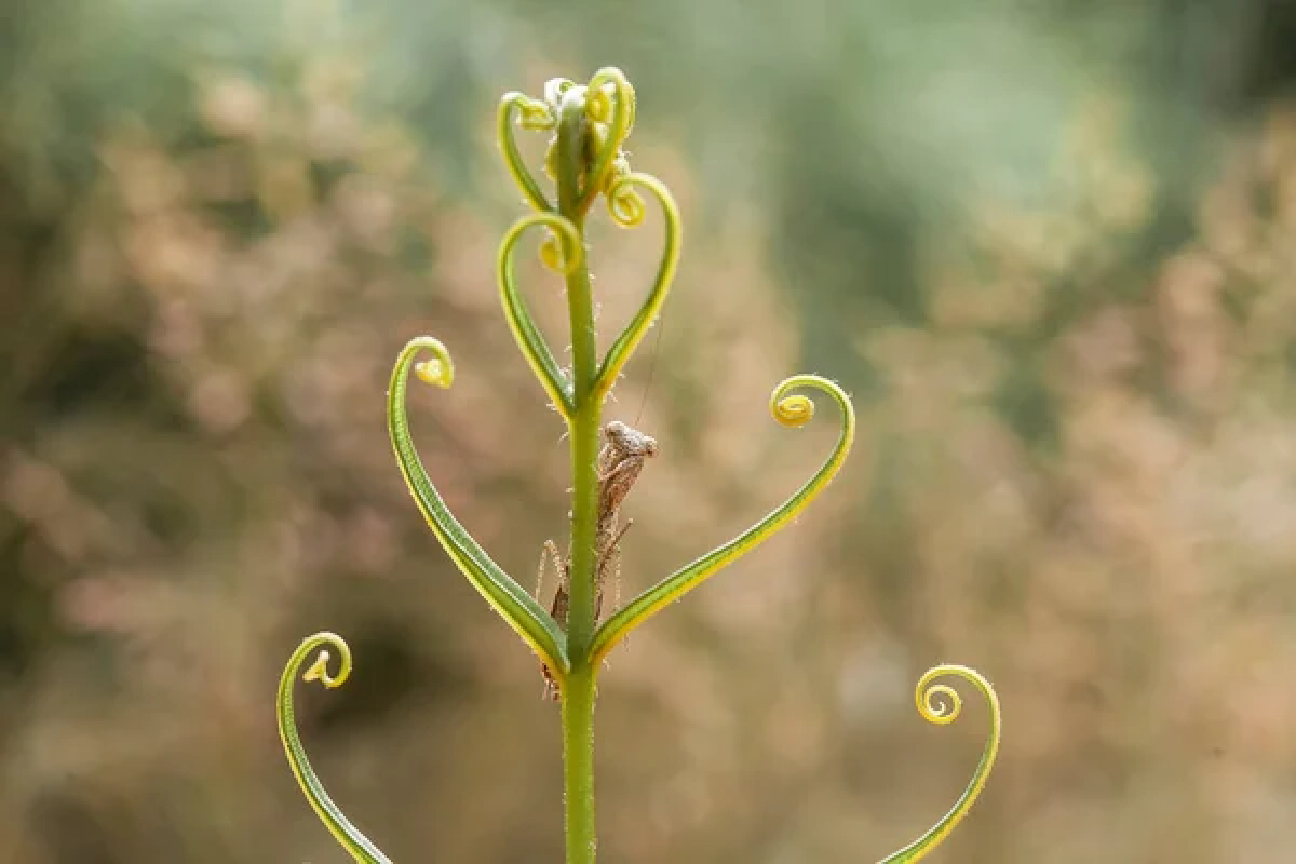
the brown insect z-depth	6.1 in
